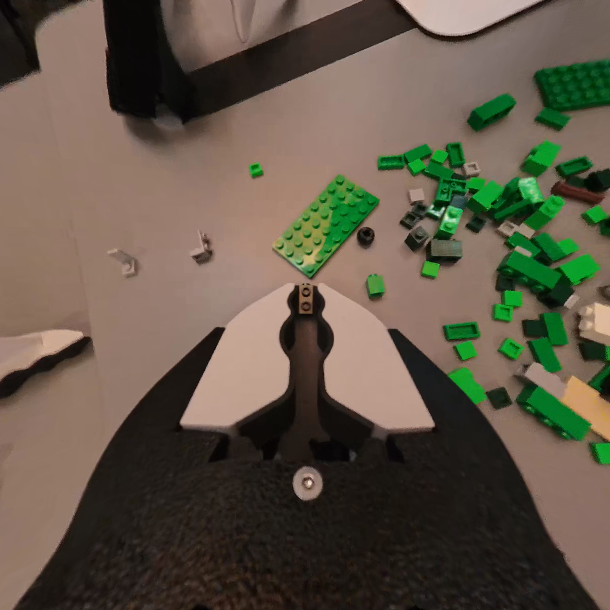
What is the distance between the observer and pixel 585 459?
11.5cm

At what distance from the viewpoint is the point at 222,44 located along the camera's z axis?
20.5cm

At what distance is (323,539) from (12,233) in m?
0.319

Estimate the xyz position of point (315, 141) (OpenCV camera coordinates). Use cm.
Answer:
(0.7, -11.1, 17.4)

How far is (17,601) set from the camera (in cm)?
14.9

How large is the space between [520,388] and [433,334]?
46 millimetres

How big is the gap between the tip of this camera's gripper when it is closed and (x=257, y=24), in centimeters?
22.9

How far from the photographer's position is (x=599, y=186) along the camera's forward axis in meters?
0.140

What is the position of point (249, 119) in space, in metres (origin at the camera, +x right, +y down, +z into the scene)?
(-0.040, -0.134, 0.184)

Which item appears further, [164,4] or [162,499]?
[164,4]

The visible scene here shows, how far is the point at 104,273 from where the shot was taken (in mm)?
165

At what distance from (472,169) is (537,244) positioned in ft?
0.190

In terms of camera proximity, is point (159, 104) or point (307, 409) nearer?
point (307, 409)

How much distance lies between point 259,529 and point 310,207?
15.0cm

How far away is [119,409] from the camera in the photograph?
0.142 metres

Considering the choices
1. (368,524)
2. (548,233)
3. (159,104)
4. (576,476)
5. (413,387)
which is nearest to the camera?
(368,524)

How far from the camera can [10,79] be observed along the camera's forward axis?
131.7 cm

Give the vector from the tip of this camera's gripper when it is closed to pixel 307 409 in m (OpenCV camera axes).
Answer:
(0.001, 0.063, -0.011)

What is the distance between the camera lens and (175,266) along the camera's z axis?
0.528ft

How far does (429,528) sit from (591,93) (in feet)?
0.829

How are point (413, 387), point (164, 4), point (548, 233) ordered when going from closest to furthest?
1. point (413, 387)
2. point (548, 233)
3. point (164, 4)

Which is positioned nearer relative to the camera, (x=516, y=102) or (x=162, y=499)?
(x=162, y=499)

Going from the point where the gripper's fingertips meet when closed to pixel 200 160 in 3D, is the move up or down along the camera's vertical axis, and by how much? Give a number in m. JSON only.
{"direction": "up", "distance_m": 0.092}

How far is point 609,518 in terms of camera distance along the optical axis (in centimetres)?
10.8

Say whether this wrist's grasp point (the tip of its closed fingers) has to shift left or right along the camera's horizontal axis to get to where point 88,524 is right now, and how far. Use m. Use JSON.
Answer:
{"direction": "left", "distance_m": 0.040}

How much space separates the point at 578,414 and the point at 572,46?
23.7 cm

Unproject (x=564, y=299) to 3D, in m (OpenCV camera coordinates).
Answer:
(0.127, -0.003, 0.125)
